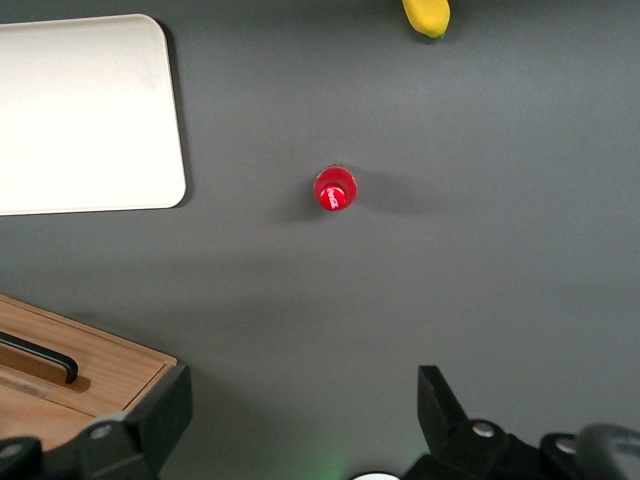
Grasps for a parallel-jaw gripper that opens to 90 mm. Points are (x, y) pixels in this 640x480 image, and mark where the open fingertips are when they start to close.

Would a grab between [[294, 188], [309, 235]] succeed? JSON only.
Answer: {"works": false, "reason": "misses"}

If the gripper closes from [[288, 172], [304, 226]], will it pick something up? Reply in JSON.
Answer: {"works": false, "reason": "misses"}

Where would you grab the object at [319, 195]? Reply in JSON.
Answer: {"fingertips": [[329, 222], [337, 162]]}

